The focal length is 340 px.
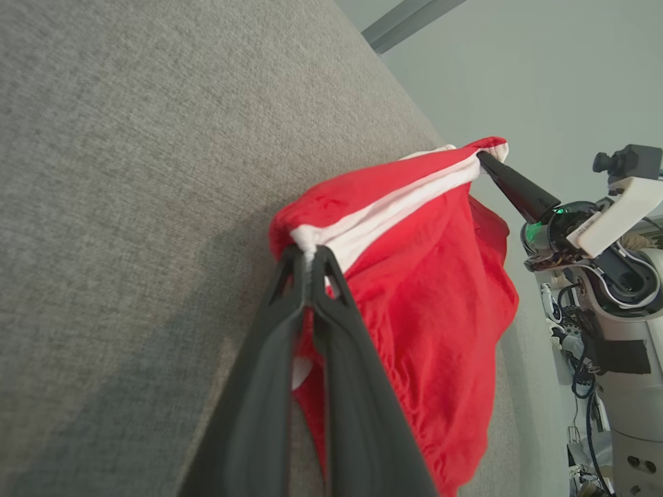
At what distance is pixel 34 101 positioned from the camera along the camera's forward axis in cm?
7.7

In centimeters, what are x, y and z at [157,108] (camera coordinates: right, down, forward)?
(-5.8, -4.7, 10.5)

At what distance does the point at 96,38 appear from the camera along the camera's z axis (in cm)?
9.3

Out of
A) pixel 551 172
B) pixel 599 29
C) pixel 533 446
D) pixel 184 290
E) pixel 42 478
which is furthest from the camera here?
pixel 551 172

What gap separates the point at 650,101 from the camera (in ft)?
2.302

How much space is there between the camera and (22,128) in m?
0.075

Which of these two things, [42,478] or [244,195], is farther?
[244,195]

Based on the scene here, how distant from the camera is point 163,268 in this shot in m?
0.097

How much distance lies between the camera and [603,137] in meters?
0.792

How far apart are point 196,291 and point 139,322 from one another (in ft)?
0.064

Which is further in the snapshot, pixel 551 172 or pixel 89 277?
pixel 551 172

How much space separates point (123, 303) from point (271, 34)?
147mm

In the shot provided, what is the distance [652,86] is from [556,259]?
2.193ft

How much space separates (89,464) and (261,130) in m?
0.126

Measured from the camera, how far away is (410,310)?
0.179 metres

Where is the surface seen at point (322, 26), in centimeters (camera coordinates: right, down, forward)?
(-0.6, -14.4, 21.1)

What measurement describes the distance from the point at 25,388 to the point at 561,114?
0.926 m

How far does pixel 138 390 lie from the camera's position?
87 millimetres

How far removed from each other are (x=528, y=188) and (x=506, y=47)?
18.38 inches

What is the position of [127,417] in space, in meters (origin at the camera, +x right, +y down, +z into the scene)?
(-0.054, 0.045, 0.084)

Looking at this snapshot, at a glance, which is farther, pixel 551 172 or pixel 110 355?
pixel 551 172

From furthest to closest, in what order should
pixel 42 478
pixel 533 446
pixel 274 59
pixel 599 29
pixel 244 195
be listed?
pixel 599 29
pixel 533 446
pixel 274 59
pixel 244 195
pixel 42 478

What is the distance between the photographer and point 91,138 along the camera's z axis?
0.087 metres
